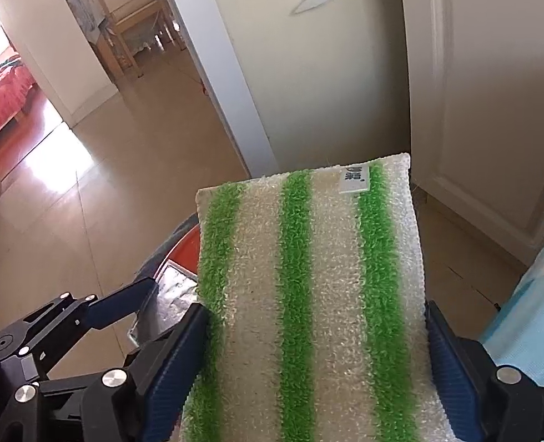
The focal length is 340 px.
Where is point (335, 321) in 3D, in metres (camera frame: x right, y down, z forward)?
(0.019, 0.032, 0.103)

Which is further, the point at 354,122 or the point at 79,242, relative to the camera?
the point at 79,242

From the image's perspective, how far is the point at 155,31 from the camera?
2165 millimetres

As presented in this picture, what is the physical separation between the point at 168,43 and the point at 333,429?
275.5 centimetres

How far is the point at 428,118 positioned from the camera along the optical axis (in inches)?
22.77

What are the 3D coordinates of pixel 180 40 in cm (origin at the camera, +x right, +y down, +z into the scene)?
(-71.1, -130.6, 220.4)

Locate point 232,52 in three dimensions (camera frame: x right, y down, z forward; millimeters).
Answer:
(-59, -229, 428)

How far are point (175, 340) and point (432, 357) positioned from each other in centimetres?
7.6

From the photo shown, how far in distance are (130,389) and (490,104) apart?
55.1 centimetres

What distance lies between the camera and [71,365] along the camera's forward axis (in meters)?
0.884

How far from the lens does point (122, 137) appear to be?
1.632 metres

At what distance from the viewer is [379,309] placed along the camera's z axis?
3.97 inches

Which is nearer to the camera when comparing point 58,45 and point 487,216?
point 487,216

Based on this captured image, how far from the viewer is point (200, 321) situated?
0.109 meters

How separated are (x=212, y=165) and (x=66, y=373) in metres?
0.894

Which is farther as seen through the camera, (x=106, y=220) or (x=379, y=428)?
(x=106, y=220)

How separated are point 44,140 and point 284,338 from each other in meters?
2.766

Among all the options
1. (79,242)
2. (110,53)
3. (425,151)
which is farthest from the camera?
(110,53)

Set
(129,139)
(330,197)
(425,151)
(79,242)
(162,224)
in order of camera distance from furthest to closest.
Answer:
(129,139) → (79,242) → (162,224) → (425,151) → (330,197)

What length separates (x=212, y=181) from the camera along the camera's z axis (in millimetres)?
1181

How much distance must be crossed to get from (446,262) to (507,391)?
73.5cm

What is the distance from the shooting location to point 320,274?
114 mm

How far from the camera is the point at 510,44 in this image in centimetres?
32.1
